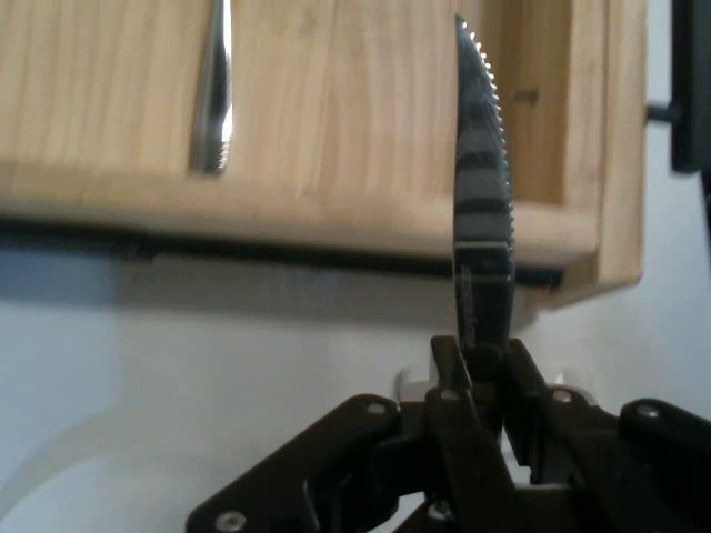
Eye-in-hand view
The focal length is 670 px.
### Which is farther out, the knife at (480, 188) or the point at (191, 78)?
the point at (191, 78)

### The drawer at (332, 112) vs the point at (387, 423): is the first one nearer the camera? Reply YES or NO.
NO

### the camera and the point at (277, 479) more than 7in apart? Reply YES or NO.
NO

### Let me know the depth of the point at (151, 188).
about 27.8cm

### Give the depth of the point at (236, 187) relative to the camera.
about 28.2cm

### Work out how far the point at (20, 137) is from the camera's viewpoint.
about 36.3cm

